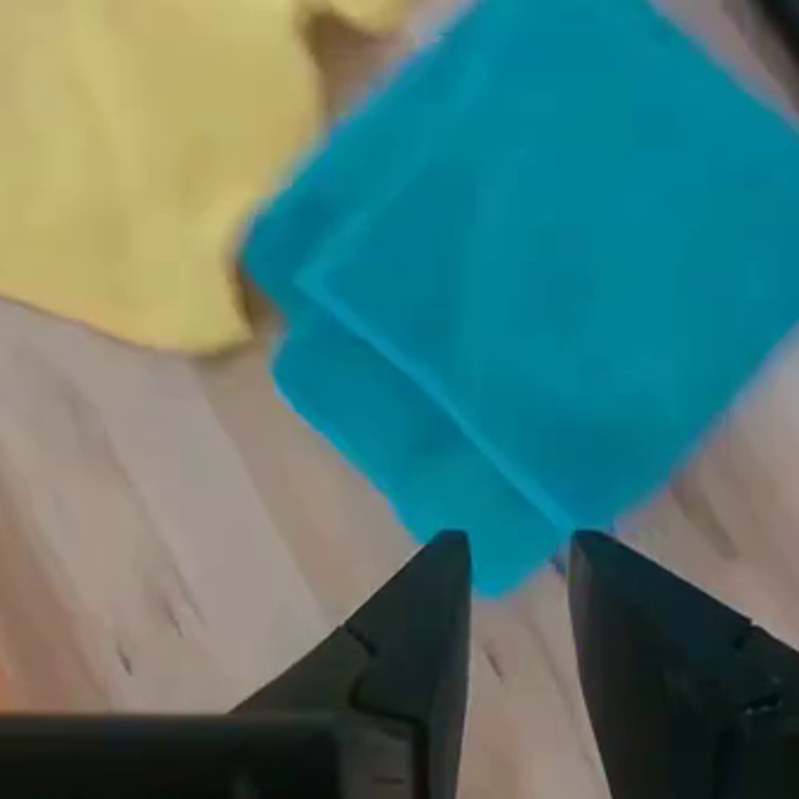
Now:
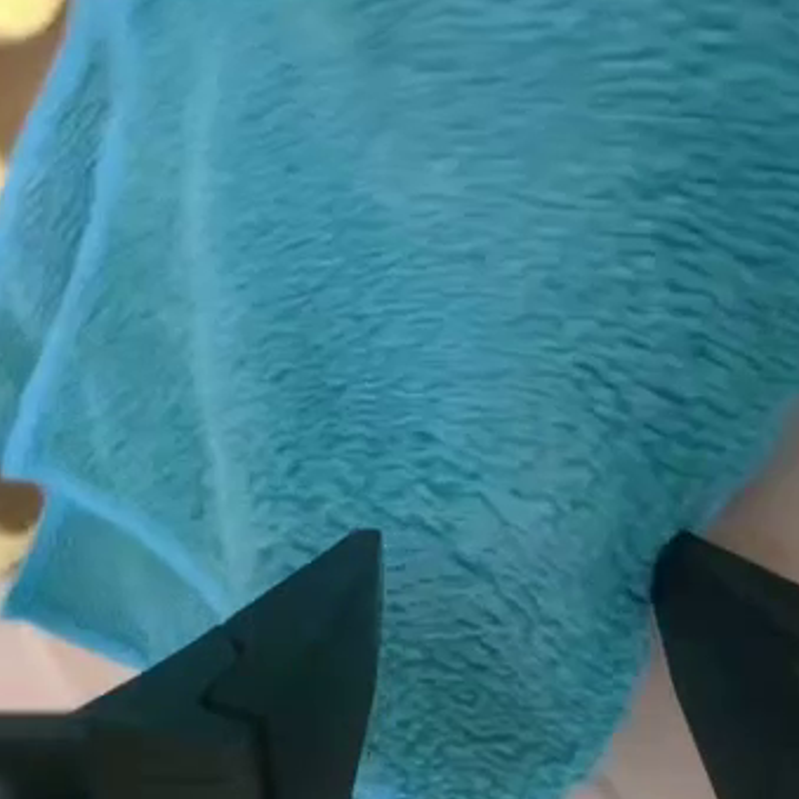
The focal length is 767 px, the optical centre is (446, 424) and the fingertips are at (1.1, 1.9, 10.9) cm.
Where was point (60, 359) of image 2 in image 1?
[362, 234]
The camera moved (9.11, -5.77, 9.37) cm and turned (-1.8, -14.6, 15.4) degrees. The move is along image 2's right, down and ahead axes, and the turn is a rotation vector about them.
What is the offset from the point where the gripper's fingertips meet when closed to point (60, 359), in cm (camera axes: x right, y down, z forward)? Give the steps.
Match in image 1: (362, 234)
Lens distortion: small
Corrected for the turn = (362, 234) rotated by (1.8, 14.6, -15.4) degrees = (505, 212)
Parallax in x = 505 − 60 = 445 px
Pixels from centre = 505 − 446 = 59 px
Depth = (focal length × move right − pixels from centre × move ahead) ÷ parallax = (767 × 9.11 − 59 × 9.37) ÷ 445 = (6987.37 − 552.83) ÷ 445 = 6434.54 ÷ 445 = 14.5 cm
Right of the camera = (x − centre x) × depth ÷ focal length = (60 − 446) × 14.5 ÷ 767 = -7.3 cm
Down from the camera = (y − centre y) × depth ÷ focal length = (359 − 424) × 14.5 ÷ 767 = -1.2 cm
From the fingertips = (right, down, depth) − fingertips = (-7.3, -1.2, 14.5) − (1.1, 1.9, 10.9) = (-8.4, -3.1, 3.6) cm
Between the fingers? no
